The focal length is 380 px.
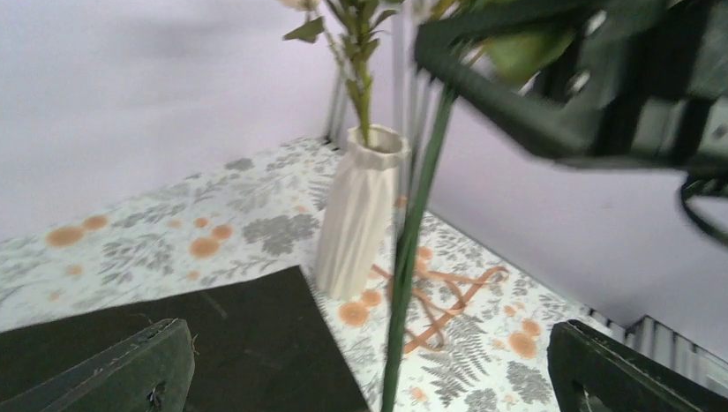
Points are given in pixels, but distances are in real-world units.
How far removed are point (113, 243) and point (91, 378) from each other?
55.5 cm

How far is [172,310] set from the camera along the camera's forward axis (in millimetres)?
469

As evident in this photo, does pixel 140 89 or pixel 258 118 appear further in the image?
pixel 258 118

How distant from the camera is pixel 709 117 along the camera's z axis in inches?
4.33

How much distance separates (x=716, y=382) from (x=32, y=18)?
1.013 m

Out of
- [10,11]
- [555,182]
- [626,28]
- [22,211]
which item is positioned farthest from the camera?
[555,182]

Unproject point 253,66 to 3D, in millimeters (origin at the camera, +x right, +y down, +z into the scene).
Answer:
(-190, -240, 654)

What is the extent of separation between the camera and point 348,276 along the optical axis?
514 mm

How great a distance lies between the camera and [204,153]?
675 mm

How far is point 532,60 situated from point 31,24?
503 mm

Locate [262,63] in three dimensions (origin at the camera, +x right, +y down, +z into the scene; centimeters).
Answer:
(-17.8, -24.9, 66.4)

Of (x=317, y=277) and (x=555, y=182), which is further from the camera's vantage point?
(x=555, y=182)

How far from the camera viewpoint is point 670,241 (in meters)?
0.596

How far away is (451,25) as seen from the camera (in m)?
0.150

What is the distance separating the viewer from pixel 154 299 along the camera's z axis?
0.475m

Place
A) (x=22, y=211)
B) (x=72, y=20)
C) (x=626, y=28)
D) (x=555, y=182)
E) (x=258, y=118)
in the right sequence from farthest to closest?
(x=258, y=118), (x=555, y=182), (x=22, y=211), (x=72, y=20), (x=626, y=28)

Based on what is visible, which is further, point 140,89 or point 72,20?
point 140,89

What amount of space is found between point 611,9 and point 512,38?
33mm

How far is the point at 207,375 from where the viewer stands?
1.371 ft

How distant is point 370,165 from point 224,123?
376 millimetres

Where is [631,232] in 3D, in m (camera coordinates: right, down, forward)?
(0.441, 0.044, 0.624)

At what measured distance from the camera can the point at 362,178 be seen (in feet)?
1.389

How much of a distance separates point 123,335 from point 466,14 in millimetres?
478
